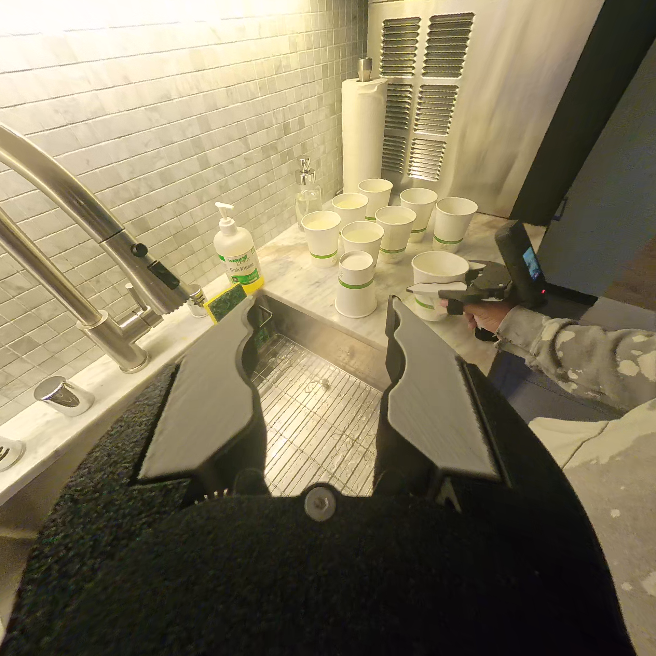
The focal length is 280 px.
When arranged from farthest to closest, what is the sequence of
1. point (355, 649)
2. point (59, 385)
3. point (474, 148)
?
point (474, 148) → point (59, 385) → point (355, 649)

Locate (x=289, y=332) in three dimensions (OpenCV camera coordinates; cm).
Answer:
(-10.1, 1.1, 72.0)

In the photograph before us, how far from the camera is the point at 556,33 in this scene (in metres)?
0.526

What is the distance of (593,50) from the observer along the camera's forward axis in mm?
515

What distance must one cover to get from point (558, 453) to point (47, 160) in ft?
1.645

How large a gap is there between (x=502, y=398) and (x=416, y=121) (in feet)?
2.995

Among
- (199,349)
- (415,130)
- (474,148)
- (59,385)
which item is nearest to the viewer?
(199,349)

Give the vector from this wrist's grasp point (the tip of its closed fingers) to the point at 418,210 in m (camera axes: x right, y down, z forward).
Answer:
(0.214, -0.265, 0.503)

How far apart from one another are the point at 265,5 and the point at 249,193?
32.9 centimetres

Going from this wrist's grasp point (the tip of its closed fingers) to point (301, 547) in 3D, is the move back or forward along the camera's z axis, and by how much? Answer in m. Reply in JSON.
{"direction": "back", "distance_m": 0.106}

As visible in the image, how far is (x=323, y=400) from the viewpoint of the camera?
638 mm

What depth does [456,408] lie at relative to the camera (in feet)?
0.250

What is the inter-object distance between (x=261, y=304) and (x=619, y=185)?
1.744m

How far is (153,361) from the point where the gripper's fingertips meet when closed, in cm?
50.3

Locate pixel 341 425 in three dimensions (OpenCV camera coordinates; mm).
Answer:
(28, 211, 596)

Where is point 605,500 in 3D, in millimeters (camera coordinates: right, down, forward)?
(175, 109, 174)

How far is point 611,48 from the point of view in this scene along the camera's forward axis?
50.3cm

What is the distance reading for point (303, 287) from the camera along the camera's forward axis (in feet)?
2.098

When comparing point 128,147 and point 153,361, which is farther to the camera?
point 153,361

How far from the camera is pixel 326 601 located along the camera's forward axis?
41 millimetres

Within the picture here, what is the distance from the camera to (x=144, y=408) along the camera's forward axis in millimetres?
75

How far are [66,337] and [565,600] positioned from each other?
0.658 m

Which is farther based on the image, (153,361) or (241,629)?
(153,361)

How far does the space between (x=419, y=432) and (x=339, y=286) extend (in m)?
0.482

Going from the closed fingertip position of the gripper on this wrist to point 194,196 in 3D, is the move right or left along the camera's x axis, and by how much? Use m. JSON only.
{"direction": "left", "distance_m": 0.271}

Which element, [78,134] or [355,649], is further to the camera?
[78,134]

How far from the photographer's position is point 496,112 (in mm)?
647
